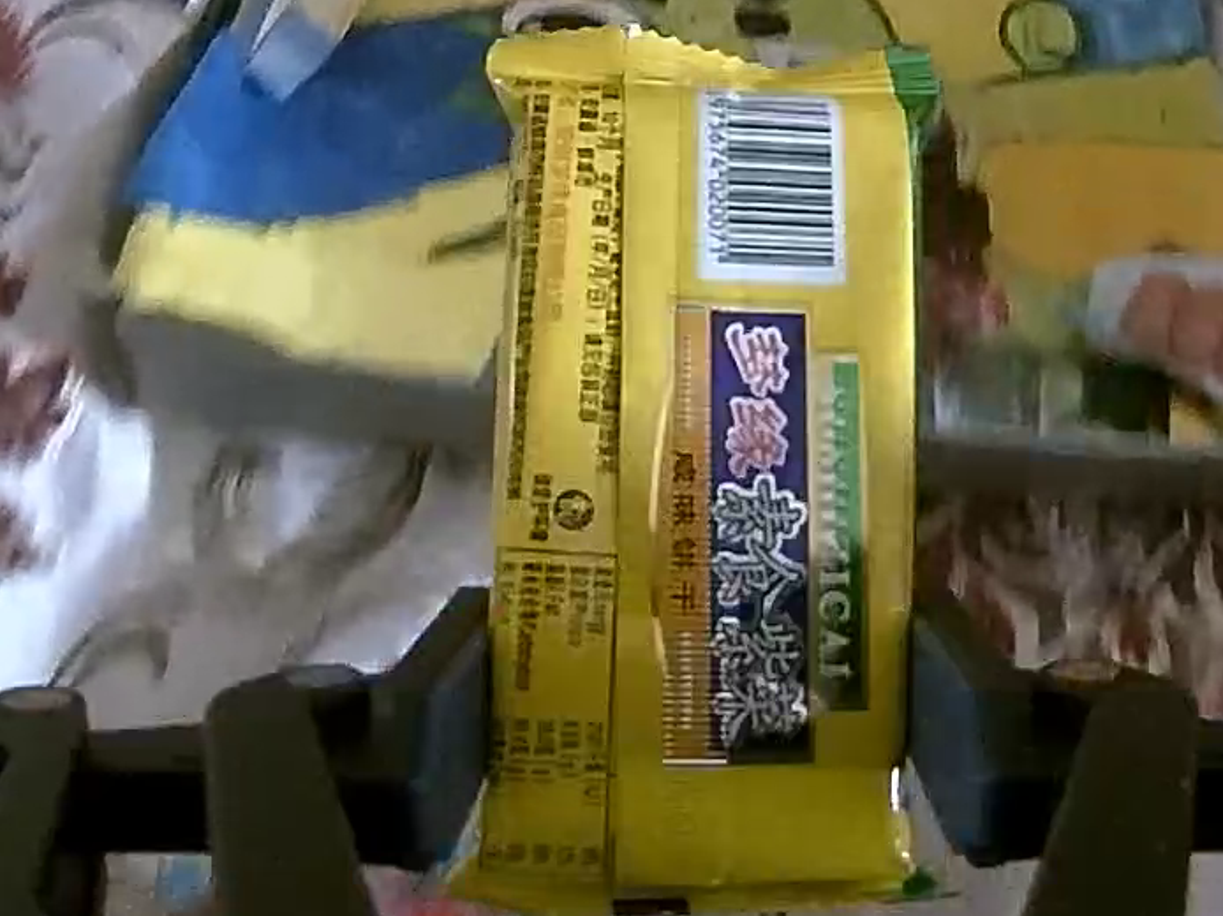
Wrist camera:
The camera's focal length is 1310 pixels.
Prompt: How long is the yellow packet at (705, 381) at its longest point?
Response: approximately 3.8 inches

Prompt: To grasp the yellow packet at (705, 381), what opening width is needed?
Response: approximately 1.8 inches

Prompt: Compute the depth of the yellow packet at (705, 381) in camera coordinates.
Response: approximately 5.7 inches

